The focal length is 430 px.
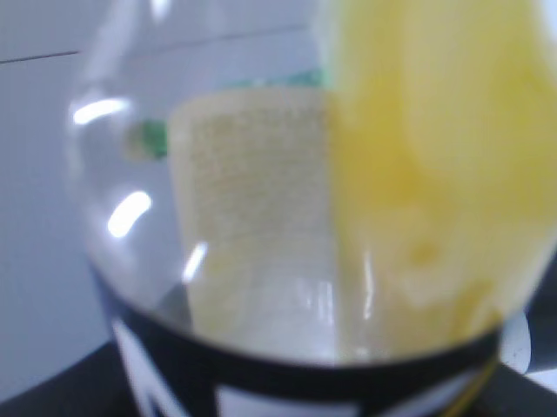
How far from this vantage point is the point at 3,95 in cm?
26.9

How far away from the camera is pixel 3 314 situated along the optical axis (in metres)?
0.270

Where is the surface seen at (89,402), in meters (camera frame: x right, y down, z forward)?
(-0.028, 0.030, 0.063)

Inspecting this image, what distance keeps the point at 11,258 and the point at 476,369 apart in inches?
11.09

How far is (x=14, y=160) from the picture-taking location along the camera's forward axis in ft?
0.882

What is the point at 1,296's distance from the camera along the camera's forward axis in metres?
0.270

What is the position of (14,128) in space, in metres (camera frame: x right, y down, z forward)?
(-0.167, -0.043, 0.270)

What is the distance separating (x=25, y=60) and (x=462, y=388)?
0.304m

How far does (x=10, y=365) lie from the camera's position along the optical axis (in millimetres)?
269

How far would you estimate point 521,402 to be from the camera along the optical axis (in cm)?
6.4

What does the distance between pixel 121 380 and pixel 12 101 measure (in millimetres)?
261

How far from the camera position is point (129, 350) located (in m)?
0.081

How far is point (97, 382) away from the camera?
7.0 centimetres

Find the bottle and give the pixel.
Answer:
(348,201)
